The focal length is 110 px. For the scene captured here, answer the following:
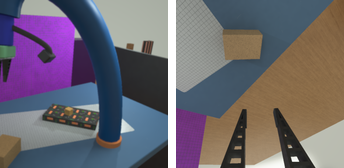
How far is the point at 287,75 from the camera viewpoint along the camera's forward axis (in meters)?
1.745

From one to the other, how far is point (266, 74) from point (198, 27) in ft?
4.590

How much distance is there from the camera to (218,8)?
0.234 meters

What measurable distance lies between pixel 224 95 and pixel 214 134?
2.535m

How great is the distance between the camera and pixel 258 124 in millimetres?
2568

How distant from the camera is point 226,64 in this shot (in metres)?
0.329

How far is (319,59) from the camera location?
1673 millimetres

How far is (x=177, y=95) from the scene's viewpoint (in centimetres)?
35.9

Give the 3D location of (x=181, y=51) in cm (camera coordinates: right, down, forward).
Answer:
(-21.2, -9.0, 26.9)

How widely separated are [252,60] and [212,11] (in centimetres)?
16.3

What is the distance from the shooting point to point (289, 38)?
32.6 centimetres

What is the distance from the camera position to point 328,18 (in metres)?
1.303

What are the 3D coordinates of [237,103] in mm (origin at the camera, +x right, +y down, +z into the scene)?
(-422, 362, 1908)

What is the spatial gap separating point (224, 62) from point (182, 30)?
0.426 ft

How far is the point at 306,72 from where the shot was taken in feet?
5.863

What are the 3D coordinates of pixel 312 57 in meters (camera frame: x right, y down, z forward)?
(0.756, -0.388, 1.619)

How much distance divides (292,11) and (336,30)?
1.519 metres
